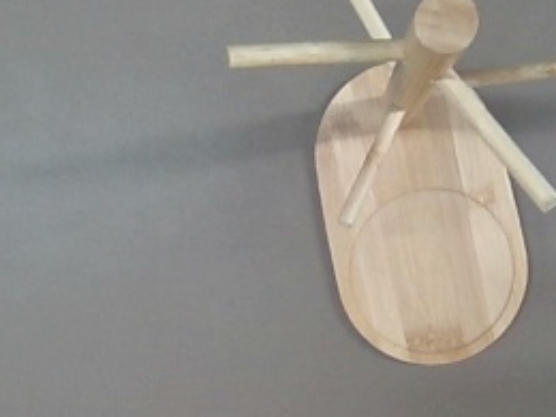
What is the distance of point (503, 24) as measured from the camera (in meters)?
0.60

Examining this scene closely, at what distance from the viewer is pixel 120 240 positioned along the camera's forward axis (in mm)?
619

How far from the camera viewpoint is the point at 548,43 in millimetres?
601

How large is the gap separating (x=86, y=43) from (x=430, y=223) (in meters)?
0.28

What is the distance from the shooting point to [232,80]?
61.6 cm

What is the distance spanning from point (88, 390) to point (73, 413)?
0.071 ft

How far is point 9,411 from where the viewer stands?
62.2 centimetres

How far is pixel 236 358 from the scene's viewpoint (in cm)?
61.2

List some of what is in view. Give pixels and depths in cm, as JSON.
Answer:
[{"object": "wooden mug tree", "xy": [424, 165], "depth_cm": 59.5}]

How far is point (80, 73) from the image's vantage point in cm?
62.3

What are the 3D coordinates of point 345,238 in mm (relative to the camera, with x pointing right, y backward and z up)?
(49, -600, -23)

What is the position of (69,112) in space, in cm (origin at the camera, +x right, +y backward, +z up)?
(-15.1, -62.3, 6.8)

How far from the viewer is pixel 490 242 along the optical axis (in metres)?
0.59

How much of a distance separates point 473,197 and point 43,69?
32.4 cm

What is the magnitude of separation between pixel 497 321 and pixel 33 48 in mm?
390
